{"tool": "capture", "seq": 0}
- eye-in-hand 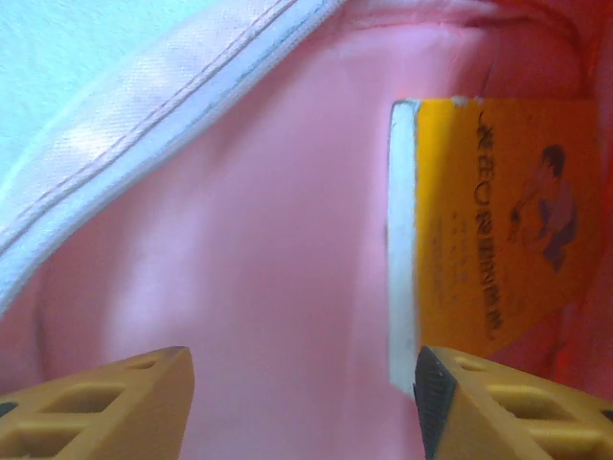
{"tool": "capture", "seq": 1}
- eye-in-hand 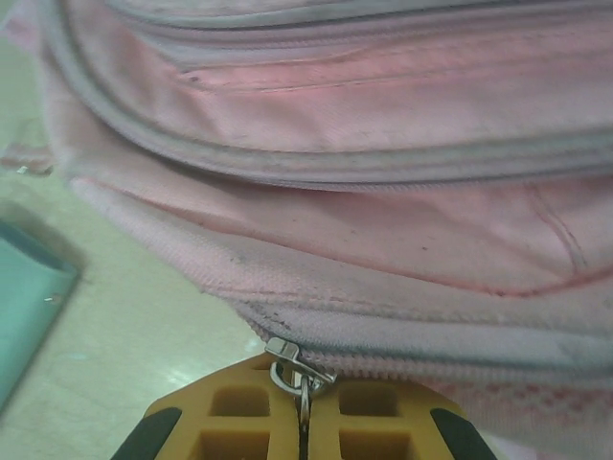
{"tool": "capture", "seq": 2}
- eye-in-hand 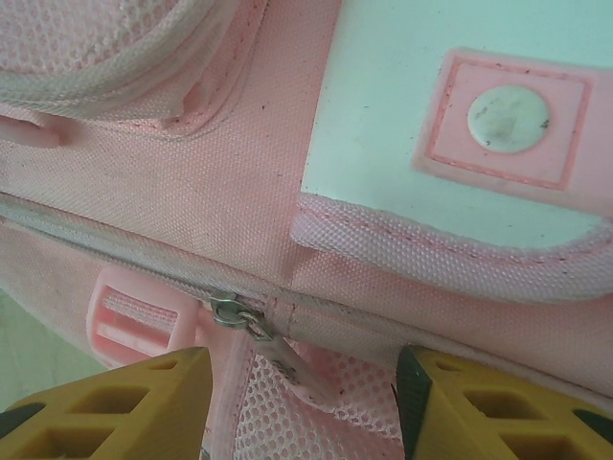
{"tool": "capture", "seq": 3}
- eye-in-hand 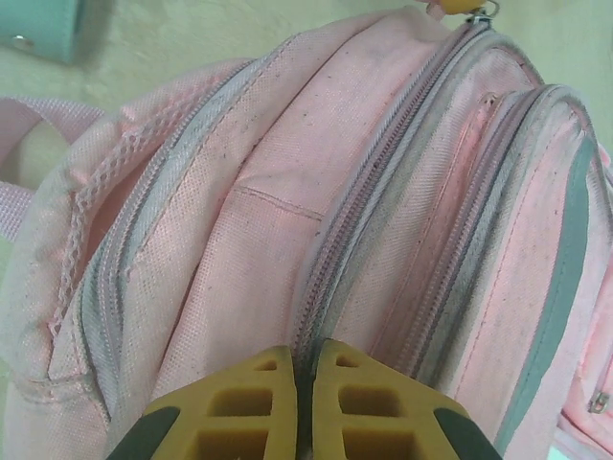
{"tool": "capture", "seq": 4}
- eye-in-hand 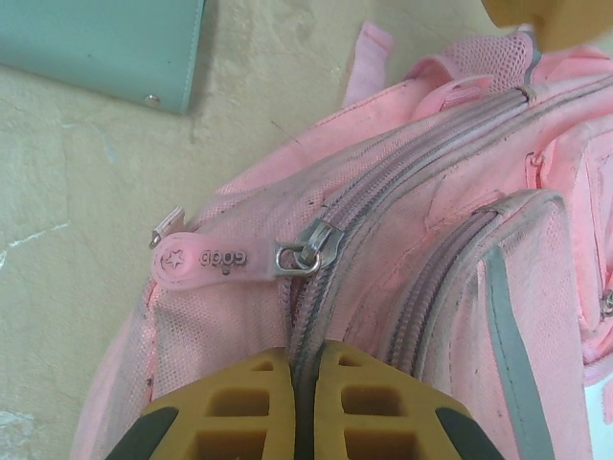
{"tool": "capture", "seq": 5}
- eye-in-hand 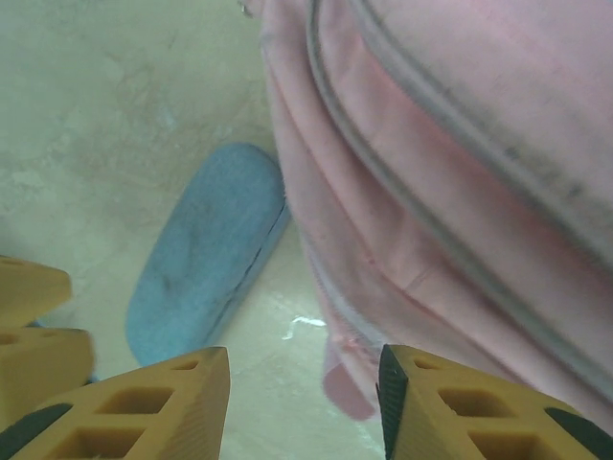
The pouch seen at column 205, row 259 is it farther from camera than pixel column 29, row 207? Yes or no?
No

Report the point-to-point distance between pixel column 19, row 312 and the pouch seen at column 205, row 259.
95 mm

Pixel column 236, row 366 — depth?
243 mm

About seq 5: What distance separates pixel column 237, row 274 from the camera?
224 mm

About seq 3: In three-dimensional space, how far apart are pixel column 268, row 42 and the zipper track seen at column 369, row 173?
149 mm

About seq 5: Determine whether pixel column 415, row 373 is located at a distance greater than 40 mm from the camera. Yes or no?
Yes

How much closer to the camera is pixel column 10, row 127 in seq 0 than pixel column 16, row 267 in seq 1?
84 mm

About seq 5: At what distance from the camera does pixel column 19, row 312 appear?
184 mm

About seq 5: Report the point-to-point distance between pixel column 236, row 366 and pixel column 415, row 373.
190 mm

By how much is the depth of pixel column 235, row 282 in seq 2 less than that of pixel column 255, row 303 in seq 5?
140 mm

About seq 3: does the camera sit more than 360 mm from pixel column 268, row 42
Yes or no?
No

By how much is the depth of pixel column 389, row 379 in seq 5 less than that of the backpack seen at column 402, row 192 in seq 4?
38 mm

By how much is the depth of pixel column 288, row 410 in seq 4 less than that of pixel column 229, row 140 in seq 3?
34 mm

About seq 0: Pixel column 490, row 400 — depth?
66 mm

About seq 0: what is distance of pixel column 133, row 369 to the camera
77 mm

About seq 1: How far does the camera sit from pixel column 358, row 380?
73 mm

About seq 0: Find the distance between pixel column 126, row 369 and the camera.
77 mm

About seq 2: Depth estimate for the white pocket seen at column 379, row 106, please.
78 mm

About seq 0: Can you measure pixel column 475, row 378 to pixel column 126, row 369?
71 mm

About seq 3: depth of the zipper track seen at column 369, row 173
93 mm

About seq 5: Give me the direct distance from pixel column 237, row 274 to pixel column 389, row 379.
151 mm

